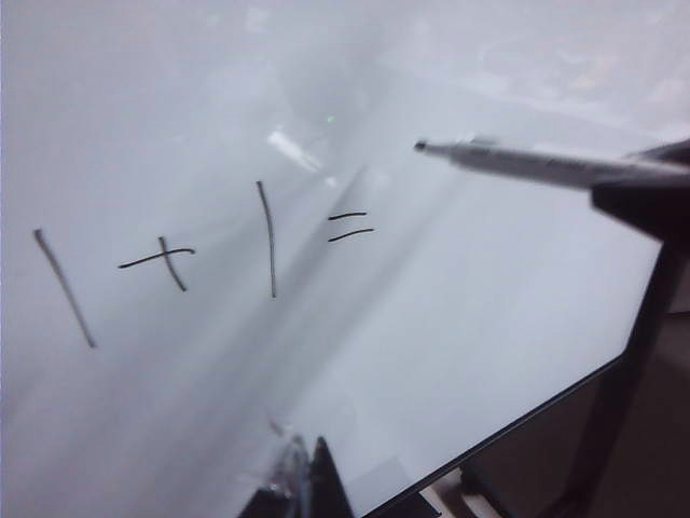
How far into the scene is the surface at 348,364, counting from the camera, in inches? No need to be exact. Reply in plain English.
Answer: In camera coordinates, the surface at 348,364 has a depth of 13 in.
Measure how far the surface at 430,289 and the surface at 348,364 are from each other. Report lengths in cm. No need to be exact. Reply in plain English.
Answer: The distance from the surface at 430,289 to the surface at 348,364 is 8 cm.
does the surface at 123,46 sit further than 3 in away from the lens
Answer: yes
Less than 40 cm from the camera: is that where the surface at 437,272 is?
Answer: yes
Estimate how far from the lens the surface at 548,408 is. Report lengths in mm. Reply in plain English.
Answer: The surface at 548,408 lies at roughly 562 mm from the camera.
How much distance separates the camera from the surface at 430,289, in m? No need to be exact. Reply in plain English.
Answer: From the viewpoint of this photo, the surface at 430,289 is 0.35 m away.
